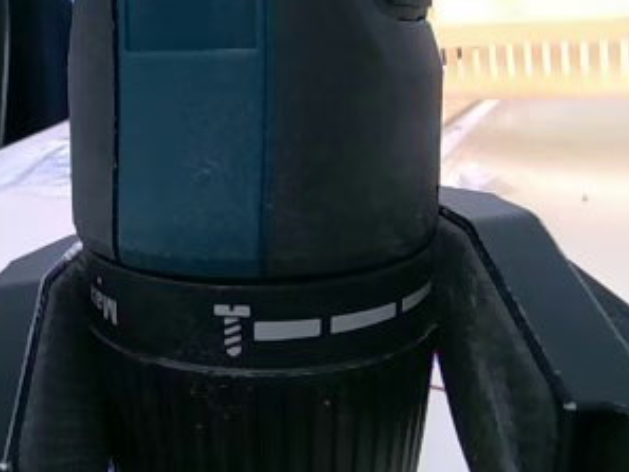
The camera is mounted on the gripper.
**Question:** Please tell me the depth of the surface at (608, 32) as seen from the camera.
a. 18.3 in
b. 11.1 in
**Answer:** a

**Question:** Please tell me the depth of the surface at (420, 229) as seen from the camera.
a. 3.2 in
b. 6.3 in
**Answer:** a

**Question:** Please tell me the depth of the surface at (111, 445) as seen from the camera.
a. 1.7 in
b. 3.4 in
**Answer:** b

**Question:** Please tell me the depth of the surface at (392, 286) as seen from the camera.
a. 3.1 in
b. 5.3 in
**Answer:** a

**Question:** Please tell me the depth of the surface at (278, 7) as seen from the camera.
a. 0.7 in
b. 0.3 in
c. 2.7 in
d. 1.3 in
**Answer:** c

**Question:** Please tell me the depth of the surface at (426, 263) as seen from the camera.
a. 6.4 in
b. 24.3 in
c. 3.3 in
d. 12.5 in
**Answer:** c

